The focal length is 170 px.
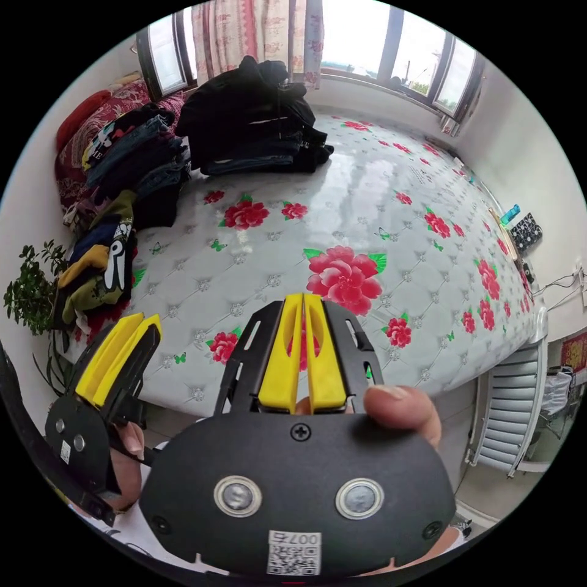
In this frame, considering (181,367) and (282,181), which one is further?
(282,181)

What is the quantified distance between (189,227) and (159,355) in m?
0.424

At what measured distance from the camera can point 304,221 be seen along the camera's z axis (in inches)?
19.80

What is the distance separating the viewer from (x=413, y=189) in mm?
603

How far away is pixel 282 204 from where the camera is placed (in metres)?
0.527

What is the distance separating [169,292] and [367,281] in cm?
56.3

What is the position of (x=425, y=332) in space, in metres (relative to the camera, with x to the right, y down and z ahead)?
(0.372, 0.097, 0.394)

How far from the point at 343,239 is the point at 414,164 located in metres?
0.913

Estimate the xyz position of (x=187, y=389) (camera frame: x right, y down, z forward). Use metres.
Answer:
(-0.265, 0.226, 0.339)

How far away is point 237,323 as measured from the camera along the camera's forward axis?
40.2cm

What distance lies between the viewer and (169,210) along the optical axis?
0.487 meters

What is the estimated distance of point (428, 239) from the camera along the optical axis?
0.504 m

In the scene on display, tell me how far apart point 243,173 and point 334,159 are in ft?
1.409

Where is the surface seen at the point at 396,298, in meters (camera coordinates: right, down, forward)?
(0.283, -0.001, 0.424)

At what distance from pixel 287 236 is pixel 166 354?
474 mm

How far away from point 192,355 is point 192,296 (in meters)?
0.159

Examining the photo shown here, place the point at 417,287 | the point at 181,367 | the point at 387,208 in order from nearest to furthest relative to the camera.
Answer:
the point at 181,367 → the point at 417,287 → the point at 387,208

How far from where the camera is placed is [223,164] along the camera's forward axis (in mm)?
508

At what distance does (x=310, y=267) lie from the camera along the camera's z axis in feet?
1.472

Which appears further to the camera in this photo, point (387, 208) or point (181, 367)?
point (387, 208)

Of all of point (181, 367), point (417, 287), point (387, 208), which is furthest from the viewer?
point (387, 208)

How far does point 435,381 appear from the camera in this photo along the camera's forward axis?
34.9cm

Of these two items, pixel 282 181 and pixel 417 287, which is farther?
pixel 282 181
